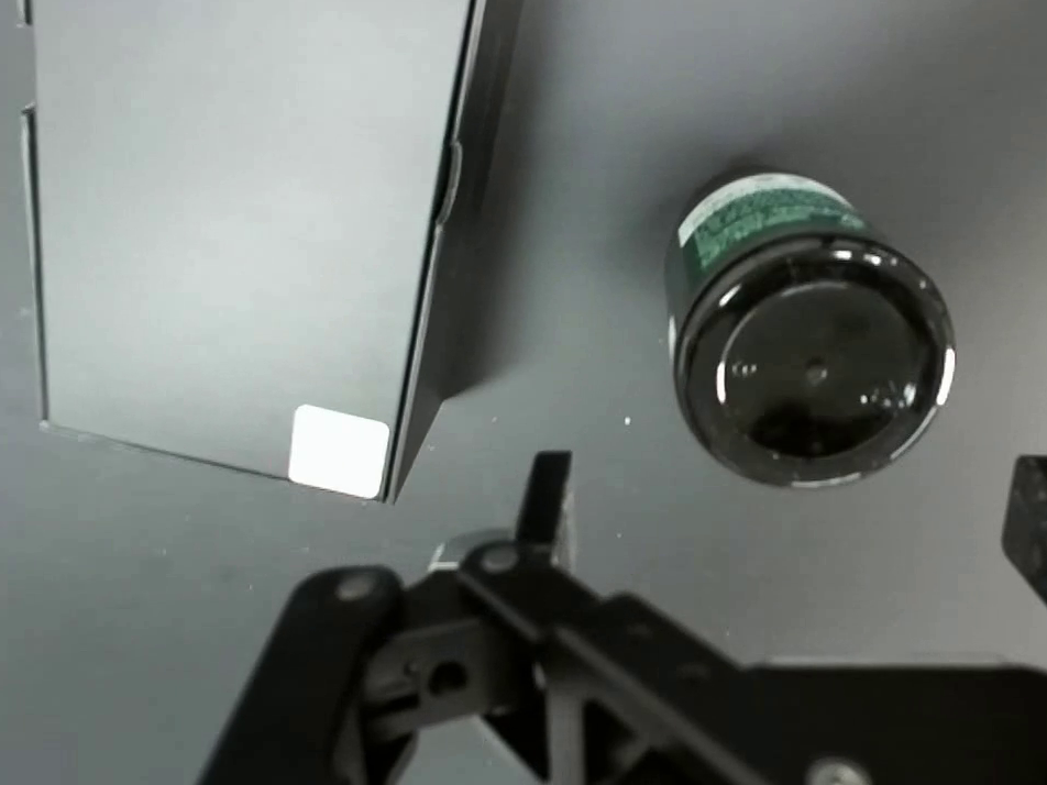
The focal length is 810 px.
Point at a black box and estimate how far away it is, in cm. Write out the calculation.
Position in the image: (235, 214)
Edges: (39, 245), (426, 245)
Size in the image = 426 − 39 = 387 px
True size ≈ 9.9 cm
Depth = focal length × true size ÷ size in the image = 810 × 9.9 ÷ 387 = 20.7 cm
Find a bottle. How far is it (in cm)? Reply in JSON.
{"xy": [816, 366], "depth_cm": 19.1}
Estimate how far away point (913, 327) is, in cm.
18.6
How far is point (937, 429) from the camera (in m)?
0.322
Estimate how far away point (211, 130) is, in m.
0.195
